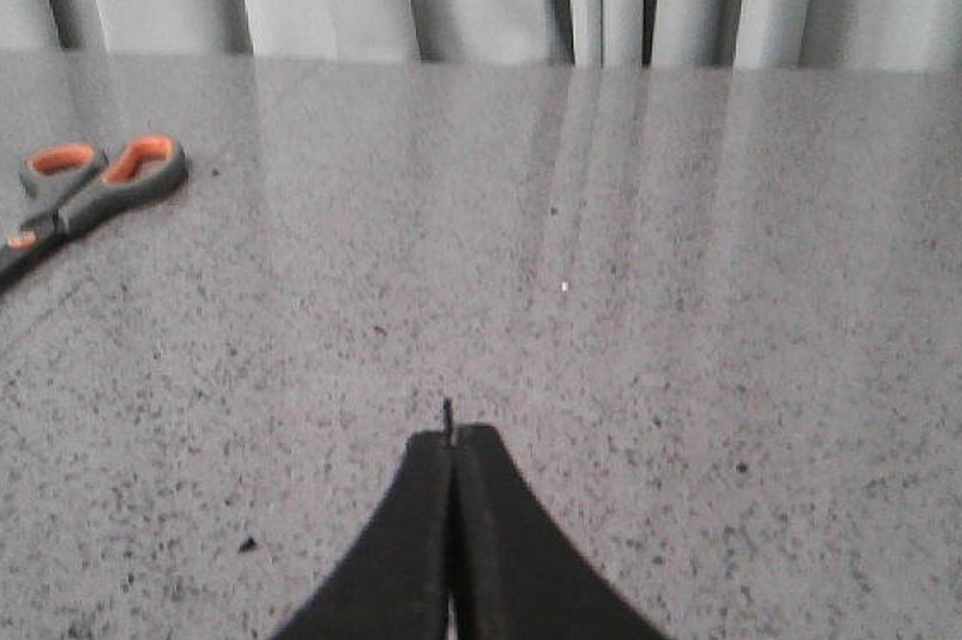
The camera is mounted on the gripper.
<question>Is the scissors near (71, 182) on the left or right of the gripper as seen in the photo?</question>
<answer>Left</answer>
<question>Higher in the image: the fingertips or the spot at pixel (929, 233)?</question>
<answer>The spot at pixel (929, 233)</answer>
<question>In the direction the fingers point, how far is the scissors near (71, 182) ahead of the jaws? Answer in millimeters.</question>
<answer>Approx. 282 millimeters</answer>
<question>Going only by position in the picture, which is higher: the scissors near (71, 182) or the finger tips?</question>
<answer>The scissors near (71, 182)</answer>
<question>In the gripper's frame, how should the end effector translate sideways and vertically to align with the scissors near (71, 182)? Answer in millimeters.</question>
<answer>176 millimeters to the left / 31 millimeters down</answer>
